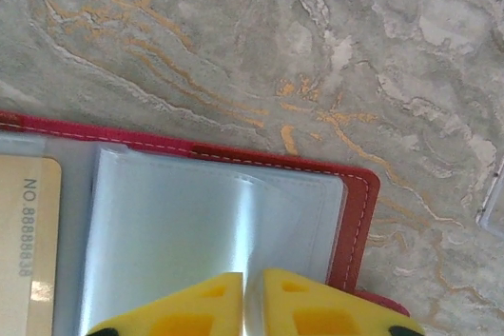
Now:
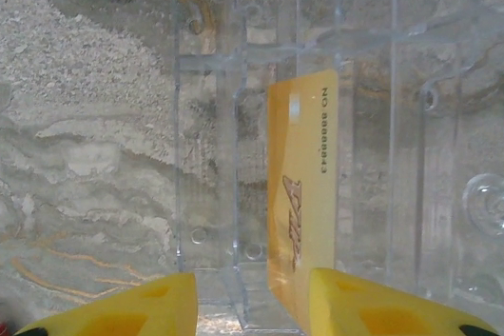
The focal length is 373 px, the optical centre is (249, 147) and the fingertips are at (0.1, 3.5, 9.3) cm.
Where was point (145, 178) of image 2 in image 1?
[500, 82]
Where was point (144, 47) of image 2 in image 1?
out of view
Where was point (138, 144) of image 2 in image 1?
out of view
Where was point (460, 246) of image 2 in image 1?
out of view
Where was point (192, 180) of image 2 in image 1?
out of view
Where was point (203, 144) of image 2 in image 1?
out of view
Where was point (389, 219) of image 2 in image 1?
out of view
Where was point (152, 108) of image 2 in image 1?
out of view
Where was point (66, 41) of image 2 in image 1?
out of view
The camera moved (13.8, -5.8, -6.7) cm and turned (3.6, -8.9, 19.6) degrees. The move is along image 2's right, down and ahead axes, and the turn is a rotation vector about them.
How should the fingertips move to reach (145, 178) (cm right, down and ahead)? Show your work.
Match in image 1: (500, 82)
Lens distortion: small
With the camera's turn undone = (500, 82) rotated by (-3.6, 8.9, -19.6) degrees = (550, 0)
Disparity in x = 550 - 145 = 405 px
Pixels from centre = 550 - 249 = 301 px
Depth = (focal length · move right - pixels from centre · move ahead) / disparity = (373 · 13.8 - 301 · (-6.7)) / 405 = (5147.4 - (-2016.7)) / 405 = 7164.1 / 405 = 17.7 cm
Right of the camera = (x - centre x) · depth / focal length = (145 - 249) · 17.7 / 373 = -4.9 cm
Down from the camera = (y - centre y) · depth / focal length = (178 - 147) · 17.7 / 373 = 1.5 cm
Offset = (right, down, depth) - fingertips = (-4.9, 1.5, 17.7) - (0.1, 3.5, 9.3) = (-5.0, -2.0, 8.4) cm
Between the fingers? no
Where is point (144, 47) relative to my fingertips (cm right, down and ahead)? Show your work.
Match in image 1: out of view, so can't triangulate
Estimated depth ≈ 17.1 cm
Right of the camera = (x - centre x) · depth / focal length = (144 - 249) · 17.1 / 373 = -4.8 cm
Down from the camera = (y - centre y) · depth / focal length = (47 - 147) · 17.1 / 373 = -4.6 cm
Offset = (right, down, depth) - fingertips = (-4.8, -4.6, 17.1) - (0.1, 3.5, 9.3) = (-4.9, -8.1, 7.8) cm
Between the fingers? no
